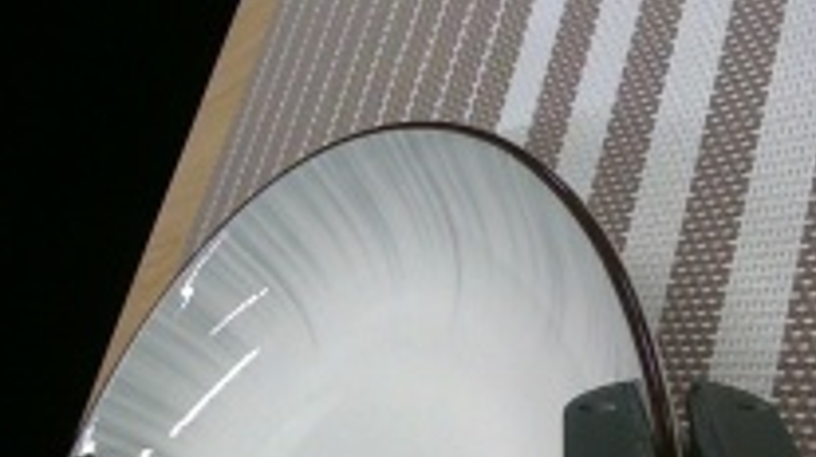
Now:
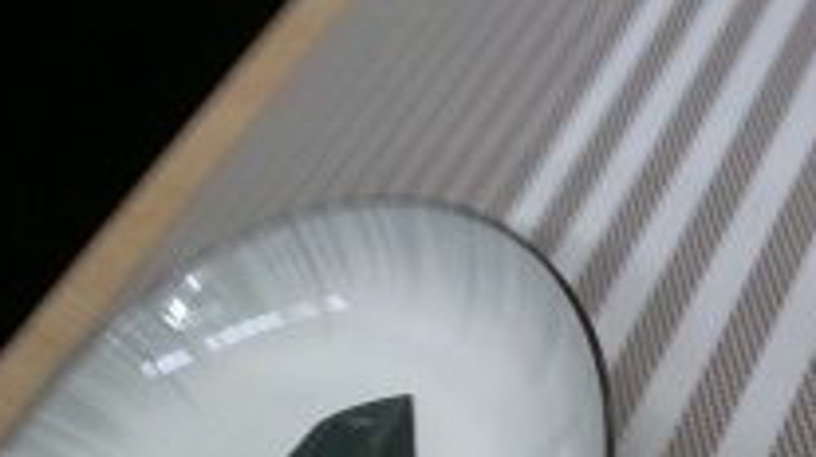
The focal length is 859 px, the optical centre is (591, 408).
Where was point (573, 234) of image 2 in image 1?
[574, 123]
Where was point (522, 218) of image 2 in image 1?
[512, 117]
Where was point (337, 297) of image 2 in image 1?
[311, 298]
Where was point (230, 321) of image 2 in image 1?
[209, 366]
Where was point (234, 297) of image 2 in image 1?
[203, 336]
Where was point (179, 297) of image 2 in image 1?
[143, 356]
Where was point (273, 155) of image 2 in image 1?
[249, 158]
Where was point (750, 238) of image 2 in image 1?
out of view
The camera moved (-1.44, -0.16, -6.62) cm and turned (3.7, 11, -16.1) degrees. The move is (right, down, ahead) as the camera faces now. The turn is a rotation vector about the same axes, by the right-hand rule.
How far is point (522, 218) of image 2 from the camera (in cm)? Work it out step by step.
Same point in image 1: (512, 117)
Lens distortion: small
Corrected for the turn = (512, 117) rotated by (-3.7, -11, 16.1) degrees = (424, 136)
Parallax in x = 424 - 522 = -98 px
Pixels from centre = 424 - 591 = -167 px
Depth = (focal length * move right - pixels from centre * move ahead) / parallax = (859 * (-1.44) - (-167) * (-6.62)) / (-98) = (-1236.96 - 1105.54) / (-98) = -2342.5 / (-98) = 23.9 cm
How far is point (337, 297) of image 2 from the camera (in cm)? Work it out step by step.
Same point in image 1: (311, 298)
Lens distortion: small
Corrected for the turn = (311, 298) rotated by (-3.7, -11, 16.1) degrees = (158, 244)
Parallax in x = 158 - 337 = -179 px
Pixels from centre = 158 - 591 = -433 px
Depth = (focal length * move right - pixels from centre * move ahead) / parallax = (859 * (-1.44) - (-433) * (-6.62)) / (-179) = (-1236.96 - 2866.46) / (-179) = -4103.42 / (-179) = 22.9 cm
